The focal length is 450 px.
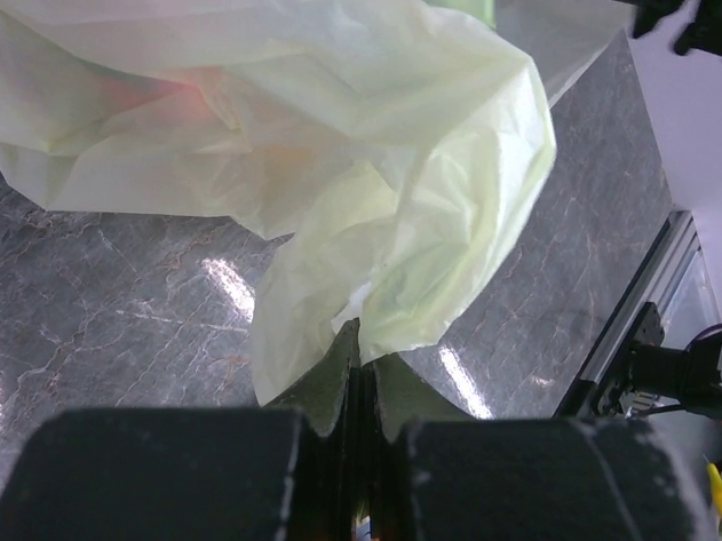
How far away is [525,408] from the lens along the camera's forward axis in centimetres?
46.7

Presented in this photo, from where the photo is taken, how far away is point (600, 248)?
1.813ft

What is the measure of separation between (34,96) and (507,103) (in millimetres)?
227

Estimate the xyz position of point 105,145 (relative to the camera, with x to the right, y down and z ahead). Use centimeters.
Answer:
(-13.2, -6.4, 23.2)

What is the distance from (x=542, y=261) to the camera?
481 millimetres

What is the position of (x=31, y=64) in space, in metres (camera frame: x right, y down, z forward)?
(-0.156, -0.098, 0.214)

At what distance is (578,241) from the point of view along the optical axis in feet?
1.710

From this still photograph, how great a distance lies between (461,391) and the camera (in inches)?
16.09

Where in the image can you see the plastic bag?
(396, 214)

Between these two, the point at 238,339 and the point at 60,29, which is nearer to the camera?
the point at 60,29

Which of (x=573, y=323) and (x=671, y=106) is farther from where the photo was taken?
(x=671, y=106)

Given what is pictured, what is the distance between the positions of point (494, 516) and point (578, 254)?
1.808ft

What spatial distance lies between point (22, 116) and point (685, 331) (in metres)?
0.872

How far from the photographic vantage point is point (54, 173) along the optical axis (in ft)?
0.746

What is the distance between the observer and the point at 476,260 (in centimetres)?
10.6

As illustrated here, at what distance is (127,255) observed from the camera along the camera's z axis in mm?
249

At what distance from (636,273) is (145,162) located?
633 millimetres

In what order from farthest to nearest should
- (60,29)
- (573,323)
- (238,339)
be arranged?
(573,323), (238,339), (60,29)
